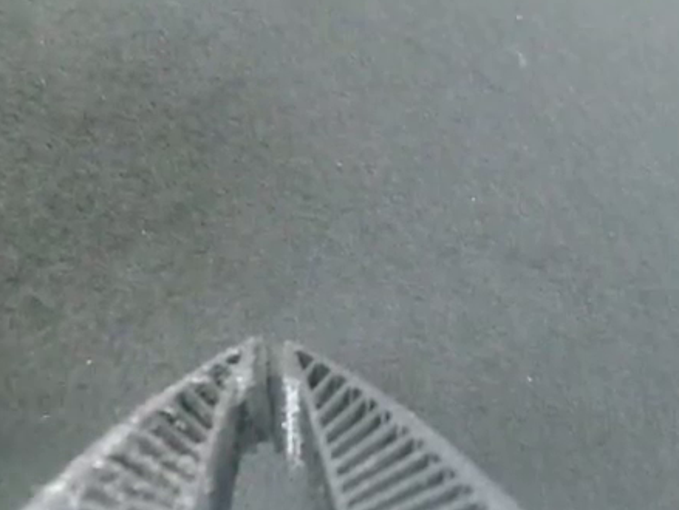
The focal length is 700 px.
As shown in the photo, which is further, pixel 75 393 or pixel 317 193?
pixel 317 193

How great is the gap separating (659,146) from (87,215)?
24.0 centimetres

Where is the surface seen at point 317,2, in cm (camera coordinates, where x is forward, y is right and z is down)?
(27.8, -0.9, -10.1)

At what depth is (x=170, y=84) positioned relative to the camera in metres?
0.232

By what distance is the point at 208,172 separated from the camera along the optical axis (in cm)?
21.9

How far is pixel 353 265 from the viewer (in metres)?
0.221

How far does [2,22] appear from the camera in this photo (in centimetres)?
22.3

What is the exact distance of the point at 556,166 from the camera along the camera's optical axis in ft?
0.912

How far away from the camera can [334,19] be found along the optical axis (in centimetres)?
27.6

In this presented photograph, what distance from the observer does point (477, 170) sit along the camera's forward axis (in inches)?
10.33

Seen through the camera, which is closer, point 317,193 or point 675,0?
point 317,193

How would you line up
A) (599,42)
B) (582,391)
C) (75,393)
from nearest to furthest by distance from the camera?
(75,393) → (582,391) → (599,42)

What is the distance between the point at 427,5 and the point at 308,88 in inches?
3.26

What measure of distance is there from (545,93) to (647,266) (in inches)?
3.33

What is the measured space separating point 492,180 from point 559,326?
0.199 feet

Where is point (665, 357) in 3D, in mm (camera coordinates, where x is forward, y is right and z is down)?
(250, 117, 37)

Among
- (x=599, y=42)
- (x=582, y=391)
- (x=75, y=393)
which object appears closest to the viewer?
(x=75, y=393)

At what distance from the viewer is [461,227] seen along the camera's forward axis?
246 millimetres

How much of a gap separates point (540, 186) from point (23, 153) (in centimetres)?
18.2

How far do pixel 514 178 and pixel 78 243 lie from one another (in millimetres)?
159

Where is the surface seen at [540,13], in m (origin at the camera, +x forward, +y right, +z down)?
(0.323, 0.093, -0.112)

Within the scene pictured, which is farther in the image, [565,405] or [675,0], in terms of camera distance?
[675,0]

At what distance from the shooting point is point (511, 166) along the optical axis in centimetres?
26.9
